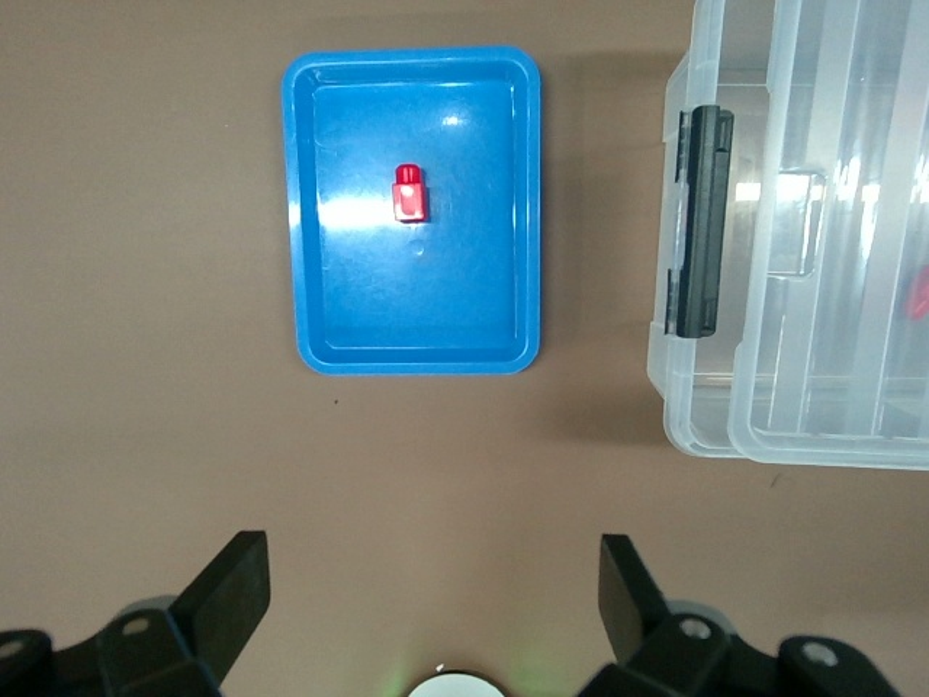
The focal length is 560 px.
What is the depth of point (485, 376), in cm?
64.1
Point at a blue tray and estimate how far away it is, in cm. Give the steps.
Position in the image: (433, 296)
Opposite edges: (411, 50), (411, 373)
Span in the image = 373 - 50 = 323 px
Real span ~ 33.1 cm
Depth = focal length * real span / span in the image = 560 * 33.1 / 323 = 57.4 cm
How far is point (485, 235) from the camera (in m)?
0.613
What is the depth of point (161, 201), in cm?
61.9
